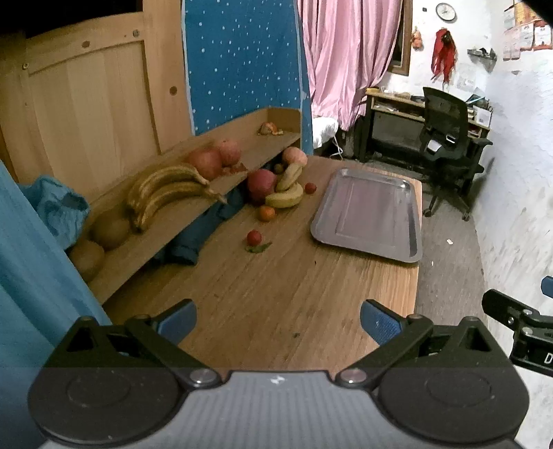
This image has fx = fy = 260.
Relative to the spot at [97, 103], the spot at [451, 154] is further back by 114.0cm.
Relative to the spot at [250, 288], the spot at [302, 42] is further back by 26.8cm.
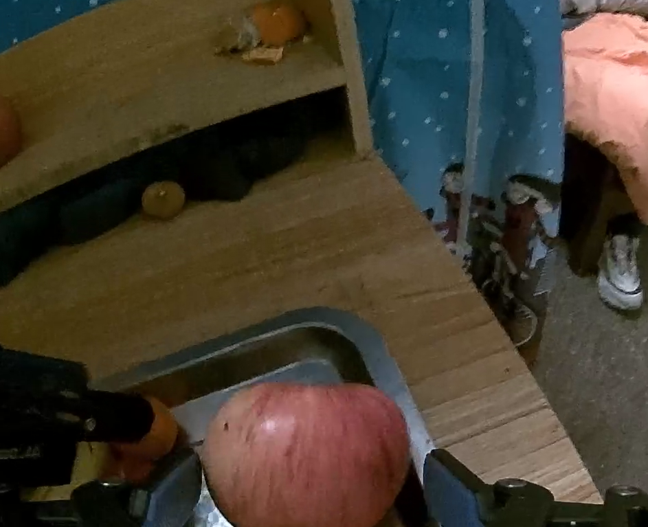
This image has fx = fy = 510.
Relative to the spot at [462, 254], the spot at [574, 351] is further back by 43.2cm.
